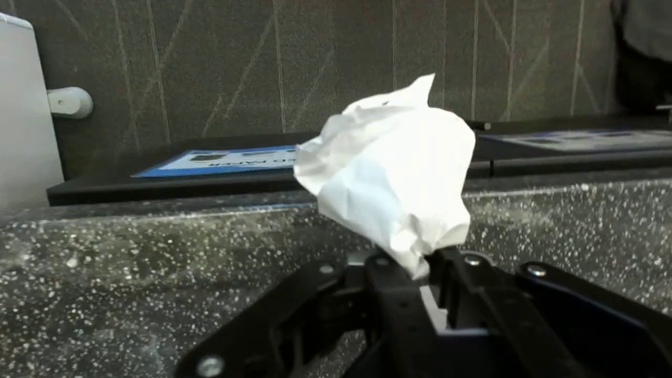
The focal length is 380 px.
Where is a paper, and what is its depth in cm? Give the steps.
Position in the image: (381, 167)
Edge pixels: (339, 223), (471, 129)
Apparent span = √((471 − 339)² + (223 − 129)²) = 162 px
Physical span ≈ 6.3 cm
Distance from the camera = focal length × physical span / apparent span = 380 × 6.3 / 162 = 14.8 cm
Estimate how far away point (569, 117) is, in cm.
111.9
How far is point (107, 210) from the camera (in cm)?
22.0
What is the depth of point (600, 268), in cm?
25.3
